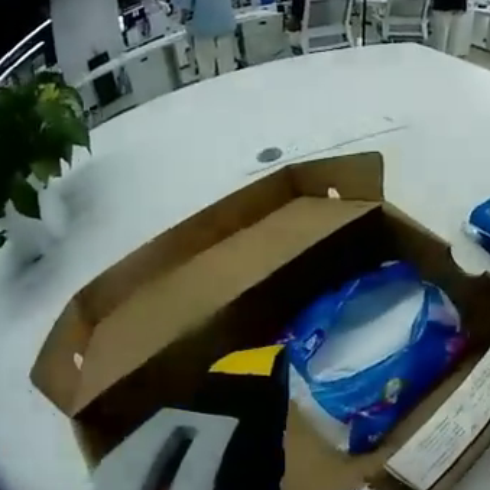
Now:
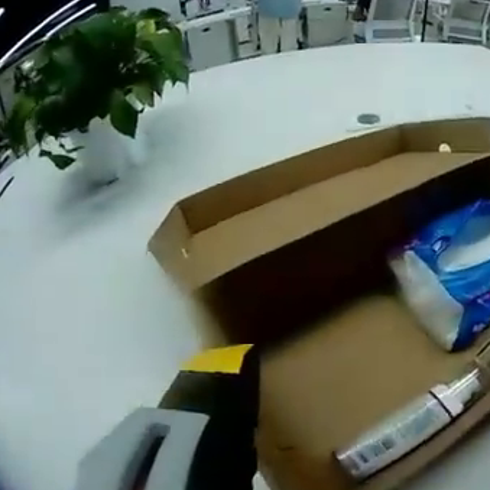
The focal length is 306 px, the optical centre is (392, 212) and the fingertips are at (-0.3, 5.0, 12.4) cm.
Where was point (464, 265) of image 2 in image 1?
[341, 371]
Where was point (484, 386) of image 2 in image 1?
out of view
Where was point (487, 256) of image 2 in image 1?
[372, 358]
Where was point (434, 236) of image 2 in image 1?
[309, 328]
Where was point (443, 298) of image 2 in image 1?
[319, 410]
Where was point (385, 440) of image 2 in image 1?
out of view
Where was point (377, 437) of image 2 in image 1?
out of view
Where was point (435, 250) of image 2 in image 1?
[308, 350]
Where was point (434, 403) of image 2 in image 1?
out of view
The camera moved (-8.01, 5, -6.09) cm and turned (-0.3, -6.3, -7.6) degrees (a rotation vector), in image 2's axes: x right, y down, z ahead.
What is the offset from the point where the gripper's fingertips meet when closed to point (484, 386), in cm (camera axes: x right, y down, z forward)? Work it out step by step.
In image 1: out of view, so can't triangulate
Depth by eye ≈ 19.1 cm
Right of the camera ≈ 6.8 cm
Down from the camera ≈ 12.8 cm
From the fingertips = (right, down, depth) - fingertips = (6.8, 12.8, 19.1) - (-0.3, 5.0, 12.4) = (7.1, 7.8, 6.7) cm
Is that point where the fingertips would close? no
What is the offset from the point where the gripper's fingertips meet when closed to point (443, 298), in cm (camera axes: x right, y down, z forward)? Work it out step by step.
In image 1: (319, 410)
Lens distortion: too large to triangulate
Depth by eye ≈ 22.1 cm
Right of the camera ≈ 3.8 cm
Down from the camera ≈ 6.5 cm
From the fingertips = (right, down, depth) - fingertips = (3.8, 6.5, 22.1) - (-0.3, 5.0, 12.4) = (4.1, 1.5, 9.7) cm
Is that point where the fingertips would close? no
